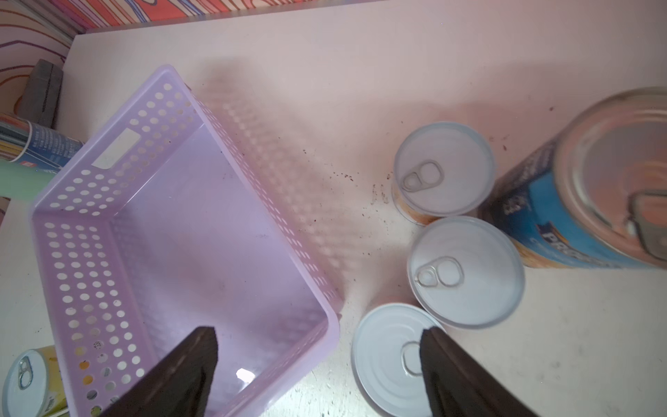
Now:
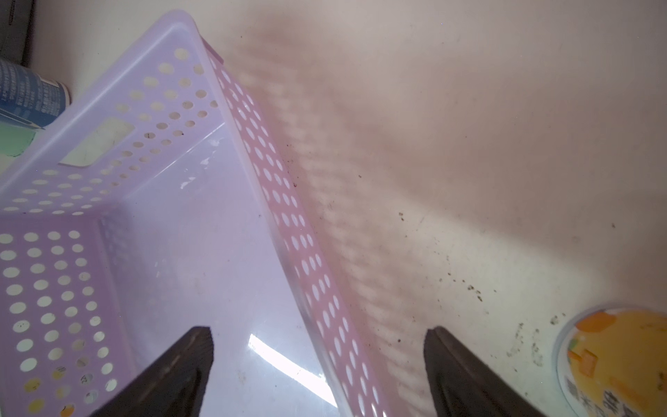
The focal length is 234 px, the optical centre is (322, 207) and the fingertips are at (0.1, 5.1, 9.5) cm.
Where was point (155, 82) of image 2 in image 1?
[153, 105]
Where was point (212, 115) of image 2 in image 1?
[189, 126]
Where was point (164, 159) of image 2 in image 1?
[158, 162]
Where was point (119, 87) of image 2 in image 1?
[135, 107]
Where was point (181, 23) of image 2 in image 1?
[168, 69]
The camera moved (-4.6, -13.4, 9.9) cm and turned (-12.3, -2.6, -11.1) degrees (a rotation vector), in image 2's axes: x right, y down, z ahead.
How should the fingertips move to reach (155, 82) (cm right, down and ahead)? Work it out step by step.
Match in image 1: (153, 105)
Lens distortion: small
Without the rotation = (153, 105) rotated by (12.3, 2.6, 11.1) degrees = (176, 8)
Parallax in y = 8 − 82 = -74 px
Pixels from centre = 8 − 207 = -199 px
Depth = (focal length × move down − pixels from centre × move ahead) / parallax = (234 × (-13.4) − (-199) × 9.9) / (-74) = (-3135.6 − (-1970.1)) / (-74) = -1165.5 / (-74) = 15.8 cm
Right of the camera ≈ -11.2 cm
Down from the camera ≈ -7.9 cm
From the fingertips = (right, down, depth) − fingertips = (-11.2, -7.9, 15.8) − (0.1, 5.1, 9.5) = (-11.3, -13.0, 6.3) cm
Would the fingertips close on that exact spot? no
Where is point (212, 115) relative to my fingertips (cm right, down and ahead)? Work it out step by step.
Match in image 1: (189, 126)
Lens distortion: small
Without the rotation = (189, 126) rotated by (12.3, 2.6, 11.1) degrees = (213, 41)
Parallax in y = 41 − 115 = -74 px
Pixels from centre = 41 − 207 = -166 px
Depth = (focal length × move down − pixels from centre × move ahead) / parallax = (234 × (-13.4) − (-166) × 9.9) / (-74) = (-3135.6 − (-1643.4)) / (-74) = -1492.2 / (-74) = 20.2 cm
Right of the camera ≈ -9.5 cm
Down from the camera ≈ -7.5 cm
From the fingertips = (right, down, depth) − fingertips = (-9.5, -7.5, 20.2) − (0.1, 5.1, 9.5) = (-9.6, -12.6, 10.7) cm
Would the fingertips close on that exact spot? no
